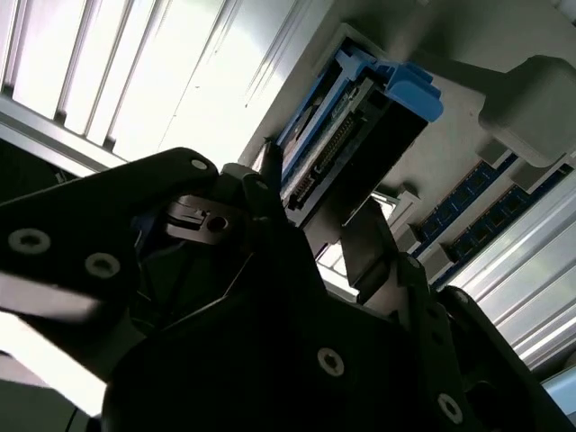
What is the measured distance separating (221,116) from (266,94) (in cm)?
3.8

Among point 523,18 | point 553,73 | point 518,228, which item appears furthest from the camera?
point 518,228

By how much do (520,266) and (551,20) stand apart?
205mm

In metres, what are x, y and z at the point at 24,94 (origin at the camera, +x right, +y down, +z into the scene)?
(-0.197, -0.091, 0.265)

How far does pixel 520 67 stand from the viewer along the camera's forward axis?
122 mm

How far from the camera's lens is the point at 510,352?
0.334 ft

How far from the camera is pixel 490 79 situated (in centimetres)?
13.5

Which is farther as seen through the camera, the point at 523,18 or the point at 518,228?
the point at 518,228

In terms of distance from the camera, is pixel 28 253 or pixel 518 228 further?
pixel 518 228

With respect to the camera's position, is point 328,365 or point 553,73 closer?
point 328,365

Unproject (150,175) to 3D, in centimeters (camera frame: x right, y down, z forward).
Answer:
(-3.6, -1.0, 9.3)

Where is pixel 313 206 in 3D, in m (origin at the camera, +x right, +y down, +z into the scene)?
(0.010, -0.003, 0.129)

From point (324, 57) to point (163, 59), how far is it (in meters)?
0.117

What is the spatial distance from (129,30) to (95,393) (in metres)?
0.251

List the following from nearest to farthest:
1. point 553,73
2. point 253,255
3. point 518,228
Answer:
point 253,255
point 553,73
point 518,228

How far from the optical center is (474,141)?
0.868ft

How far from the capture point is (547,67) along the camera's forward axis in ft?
0.370

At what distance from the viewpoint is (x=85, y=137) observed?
0.281 metres

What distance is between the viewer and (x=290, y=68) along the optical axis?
25.0 cm

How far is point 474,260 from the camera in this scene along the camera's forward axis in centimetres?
32.6

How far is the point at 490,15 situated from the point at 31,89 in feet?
1.067

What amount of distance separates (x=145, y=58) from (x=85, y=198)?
0.211m

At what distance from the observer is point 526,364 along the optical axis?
15.30 inches
